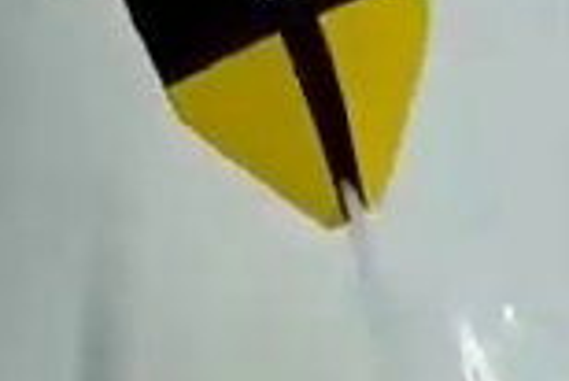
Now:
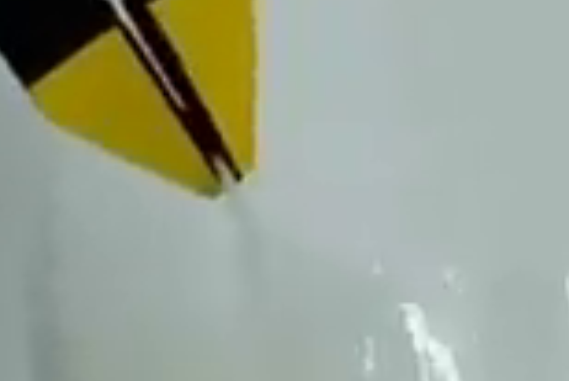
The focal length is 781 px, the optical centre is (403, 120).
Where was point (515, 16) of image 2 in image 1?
out of view
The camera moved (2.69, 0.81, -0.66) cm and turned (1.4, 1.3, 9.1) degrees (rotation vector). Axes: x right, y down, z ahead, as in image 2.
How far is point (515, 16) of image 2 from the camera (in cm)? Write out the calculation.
In image 1: out of view, so can't triangulate
Depth ~ 38.6 cm
